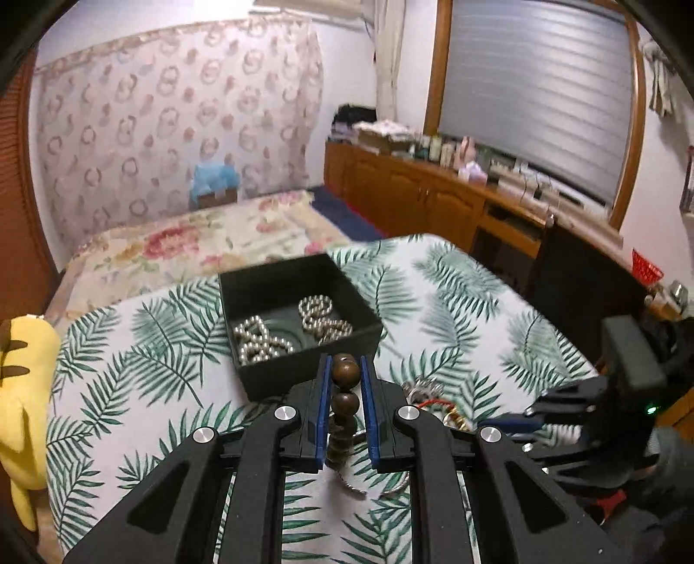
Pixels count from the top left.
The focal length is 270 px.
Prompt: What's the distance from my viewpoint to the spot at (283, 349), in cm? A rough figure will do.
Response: Approximately 26 centimeters.

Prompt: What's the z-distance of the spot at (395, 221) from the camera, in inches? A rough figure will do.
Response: 67 inches or so.

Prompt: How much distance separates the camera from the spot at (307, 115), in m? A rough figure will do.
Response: Around 1.80 meters.

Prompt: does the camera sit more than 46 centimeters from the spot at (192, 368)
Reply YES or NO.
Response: NO

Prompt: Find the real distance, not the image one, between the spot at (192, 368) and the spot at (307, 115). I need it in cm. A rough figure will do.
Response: Around 220 centimeters, point to point.

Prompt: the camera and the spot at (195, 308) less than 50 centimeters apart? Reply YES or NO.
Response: YES

